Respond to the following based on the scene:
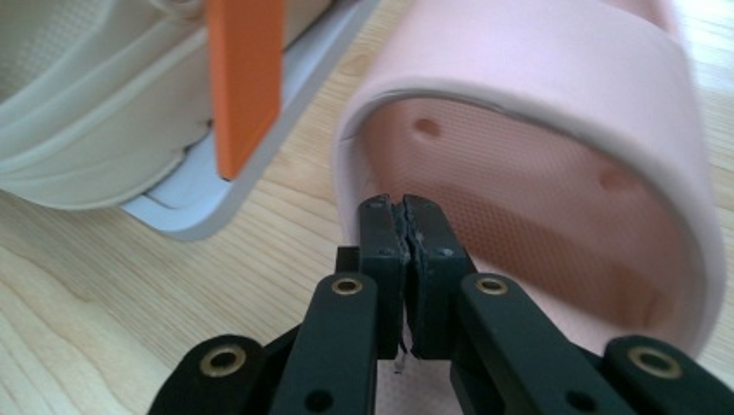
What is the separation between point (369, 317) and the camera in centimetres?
6.3

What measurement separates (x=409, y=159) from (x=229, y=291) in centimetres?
9.1

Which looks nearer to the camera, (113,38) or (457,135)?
(113,38)

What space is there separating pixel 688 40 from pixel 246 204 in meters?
0.20

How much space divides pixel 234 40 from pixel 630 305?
0.14m

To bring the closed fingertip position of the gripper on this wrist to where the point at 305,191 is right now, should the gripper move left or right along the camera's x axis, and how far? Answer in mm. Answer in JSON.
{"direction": "left", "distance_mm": 35}

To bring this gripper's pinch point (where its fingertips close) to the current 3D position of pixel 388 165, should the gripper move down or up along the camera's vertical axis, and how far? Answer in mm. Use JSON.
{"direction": "up", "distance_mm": 24}

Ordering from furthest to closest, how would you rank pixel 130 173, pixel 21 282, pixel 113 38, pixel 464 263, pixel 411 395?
1. pixel 21 282
2. pixel 130 173
3. pixel 113 38
4. pixel 411 395
5. pixel 464 263

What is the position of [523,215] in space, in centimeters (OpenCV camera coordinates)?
(5.6, 0.3, 13.3)

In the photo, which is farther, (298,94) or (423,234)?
(298,94)

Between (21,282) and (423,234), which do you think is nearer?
(423,234)

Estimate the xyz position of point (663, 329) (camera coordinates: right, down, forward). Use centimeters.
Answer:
(7.2, 2.9, 9.0)

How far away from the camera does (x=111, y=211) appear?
0.17 m

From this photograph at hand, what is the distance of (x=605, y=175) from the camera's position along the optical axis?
12.3cm

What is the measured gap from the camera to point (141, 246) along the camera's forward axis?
0.16m

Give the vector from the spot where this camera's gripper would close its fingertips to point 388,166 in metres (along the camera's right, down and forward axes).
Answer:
(0.001, -0.023, 0.046)

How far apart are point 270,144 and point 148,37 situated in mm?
58

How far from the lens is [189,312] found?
0.488 ft

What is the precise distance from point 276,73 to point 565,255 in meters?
0.12

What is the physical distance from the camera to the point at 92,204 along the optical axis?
15.0 cm

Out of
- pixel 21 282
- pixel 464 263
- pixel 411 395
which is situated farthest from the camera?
pixel 21 282

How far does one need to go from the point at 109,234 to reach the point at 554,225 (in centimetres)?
18.5

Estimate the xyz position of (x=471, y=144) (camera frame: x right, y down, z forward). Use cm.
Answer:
(4.3, -2.5, 15.3)

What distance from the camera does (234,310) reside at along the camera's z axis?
14.6 cm

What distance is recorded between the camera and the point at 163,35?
0.434 ft

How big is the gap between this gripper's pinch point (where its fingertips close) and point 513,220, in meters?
0.05

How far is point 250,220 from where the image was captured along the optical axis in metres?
0.16
